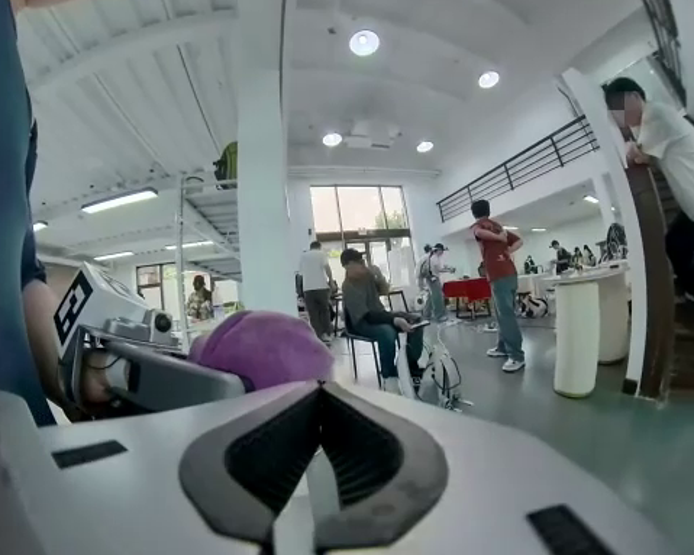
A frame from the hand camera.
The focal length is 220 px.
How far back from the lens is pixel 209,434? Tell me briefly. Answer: About 0.07m from the camera.
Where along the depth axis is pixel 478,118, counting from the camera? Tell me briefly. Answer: Roughly 5.30m.
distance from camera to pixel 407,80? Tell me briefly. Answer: Somewhere near 4.29m.
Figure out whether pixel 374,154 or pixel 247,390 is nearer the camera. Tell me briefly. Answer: pixel 247,390
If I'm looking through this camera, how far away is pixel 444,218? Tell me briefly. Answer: 7.99m or so.
